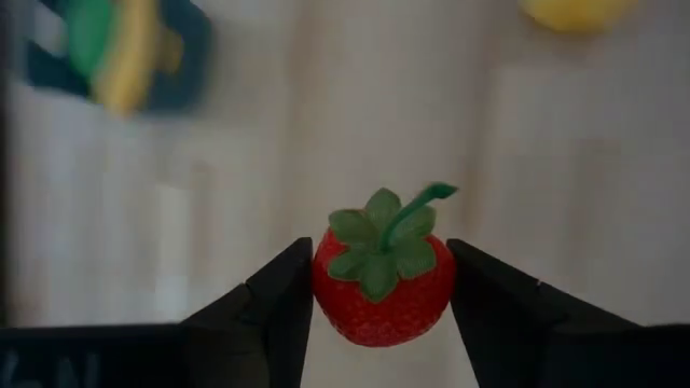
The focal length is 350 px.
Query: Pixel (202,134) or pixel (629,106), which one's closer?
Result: pixel (629,106)
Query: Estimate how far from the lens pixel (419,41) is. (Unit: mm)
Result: 213 millimetres
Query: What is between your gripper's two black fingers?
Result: A red strawberry with green leaves and a stem is between the fingers.
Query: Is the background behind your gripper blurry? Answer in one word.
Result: Yes
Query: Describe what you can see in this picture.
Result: Two black gripper fingers hold a red strawberry with a green leafy top above a blurry, pale wood-like surface, with a blurred yellow object at the top right and a blurred dark teal, green and yellow shape at the top left.
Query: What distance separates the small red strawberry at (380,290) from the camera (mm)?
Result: 80 millimetres
